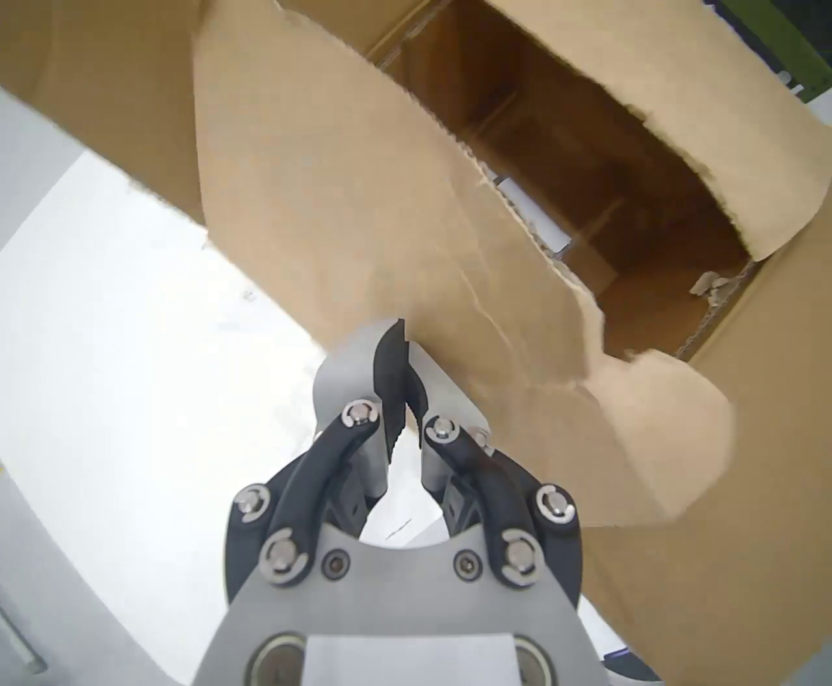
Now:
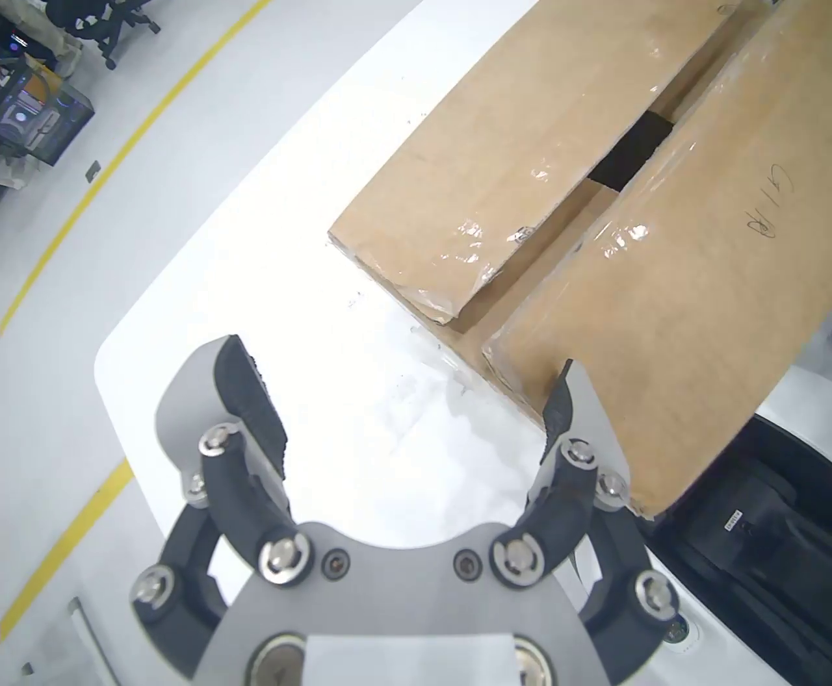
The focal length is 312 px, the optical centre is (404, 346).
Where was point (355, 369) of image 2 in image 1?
[254, 369]
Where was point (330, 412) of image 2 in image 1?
[227, 413]
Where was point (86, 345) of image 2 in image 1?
out of view
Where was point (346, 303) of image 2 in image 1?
[243, 295]
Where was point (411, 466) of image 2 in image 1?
hidden
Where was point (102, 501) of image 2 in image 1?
out of view
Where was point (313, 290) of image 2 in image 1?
[203, 275]
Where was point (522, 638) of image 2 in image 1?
on the gripper
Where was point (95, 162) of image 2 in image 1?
out of view
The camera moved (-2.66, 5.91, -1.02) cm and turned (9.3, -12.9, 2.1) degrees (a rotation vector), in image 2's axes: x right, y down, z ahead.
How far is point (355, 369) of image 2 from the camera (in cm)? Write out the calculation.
In image 1: (254, 369)
Lens distortion: small
Corrected for the turn = (254, 369) rotated by (-9.3, 12.9, -2.1) degrees = (332, 421)
Shift in y = 421 - 369 = 52 px
Pixels from centre = 421 - 346 = 75 px
Depth = (focal length * move down - pixels from centre * move ahead) / shift = (312 * 5.91 - 75 * (-1.02)) / 52 = (1843.92 - (-76.5)) / 52 = 1920.42 / 52 = 36.9 cm
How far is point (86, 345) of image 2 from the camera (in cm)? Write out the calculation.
In image 1: out of view, so can't triangulate
Depth ~ 135.3 cm
